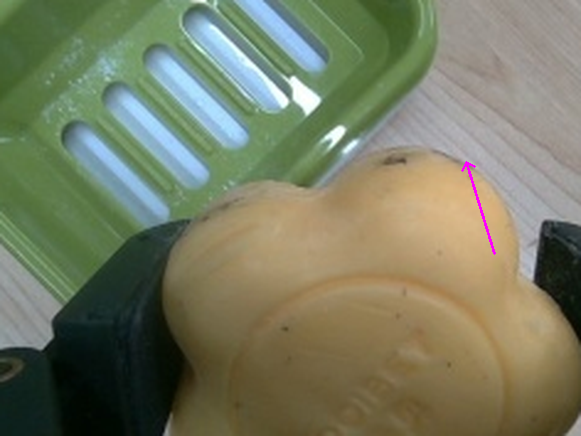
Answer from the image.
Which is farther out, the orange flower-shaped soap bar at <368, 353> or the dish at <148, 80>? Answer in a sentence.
The dish is more distant.

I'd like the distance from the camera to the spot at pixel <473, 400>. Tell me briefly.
Estimated at 6.2 cm.

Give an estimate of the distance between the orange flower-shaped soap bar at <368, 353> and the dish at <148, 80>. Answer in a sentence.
It comes to 13.3 cm.

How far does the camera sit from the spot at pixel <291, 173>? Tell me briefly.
Maybe 14.2 cm.

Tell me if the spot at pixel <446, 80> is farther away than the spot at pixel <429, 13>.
yep

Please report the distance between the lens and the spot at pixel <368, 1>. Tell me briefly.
Maybe 15.8 cm.

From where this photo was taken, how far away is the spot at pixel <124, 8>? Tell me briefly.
16.7 cm or so.

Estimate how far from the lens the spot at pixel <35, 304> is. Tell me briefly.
Around 17.5 cm.

